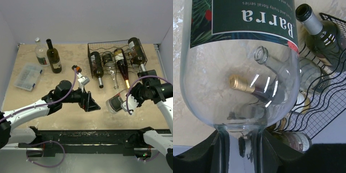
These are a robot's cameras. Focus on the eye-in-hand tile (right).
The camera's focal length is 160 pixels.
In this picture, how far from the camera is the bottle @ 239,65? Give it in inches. Roughly 3.4in from the viewpoint.
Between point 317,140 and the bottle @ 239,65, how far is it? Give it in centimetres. Roughly 63.0cm.
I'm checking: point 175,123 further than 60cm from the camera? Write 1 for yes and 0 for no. 0
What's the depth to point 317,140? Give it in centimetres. It's roughly 62.7cm from the lens.
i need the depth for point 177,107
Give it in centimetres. Roughly 34.3cm from the viewpoint.
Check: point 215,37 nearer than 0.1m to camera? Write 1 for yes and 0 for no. 1
